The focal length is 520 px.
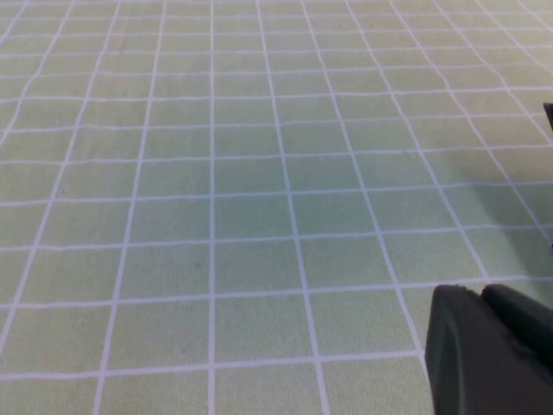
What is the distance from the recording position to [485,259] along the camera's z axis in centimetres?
30.2

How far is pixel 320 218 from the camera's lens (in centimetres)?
32.6

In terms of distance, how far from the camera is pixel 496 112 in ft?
1.38

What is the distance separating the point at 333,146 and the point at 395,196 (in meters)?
0.07

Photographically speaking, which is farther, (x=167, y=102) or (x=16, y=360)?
(x=167, y=102)

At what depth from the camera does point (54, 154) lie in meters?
0.37

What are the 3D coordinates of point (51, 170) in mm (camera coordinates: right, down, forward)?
(-150, -30, 356)

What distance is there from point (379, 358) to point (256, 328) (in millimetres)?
62

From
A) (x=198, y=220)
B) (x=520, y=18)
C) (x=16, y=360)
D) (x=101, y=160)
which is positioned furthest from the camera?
(x=520, y=18)

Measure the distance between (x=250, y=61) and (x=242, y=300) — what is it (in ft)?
0.89

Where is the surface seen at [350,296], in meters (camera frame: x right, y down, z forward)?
(0.042, 0.044, 0.281)

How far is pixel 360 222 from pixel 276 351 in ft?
0.35

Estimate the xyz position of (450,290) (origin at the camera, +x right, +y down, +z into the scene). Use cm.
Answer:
(3.6, 1.5, 10.6)

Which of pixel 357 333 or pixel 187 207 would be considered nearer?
pixel 357 333

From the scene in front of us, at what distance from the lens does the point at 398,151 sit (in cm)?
37.9

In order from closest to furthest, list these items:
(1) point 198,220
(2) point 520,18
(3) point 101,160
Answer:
(1) point 198,220 → (3) point 101,160 → (2) point 520,18

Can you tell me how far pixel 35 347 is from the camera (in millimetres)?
255

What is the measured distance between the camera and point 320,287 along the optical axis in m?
0.28

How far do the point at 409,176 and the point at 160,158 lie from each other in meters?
0.17

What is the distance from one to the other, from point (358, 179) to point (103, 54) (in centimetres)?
27.7

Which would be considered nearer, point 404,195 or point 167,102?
point 404,195

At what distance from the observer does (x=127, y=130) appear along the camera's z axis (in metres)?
0.39

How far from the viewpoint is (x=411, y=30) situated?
53.0cm
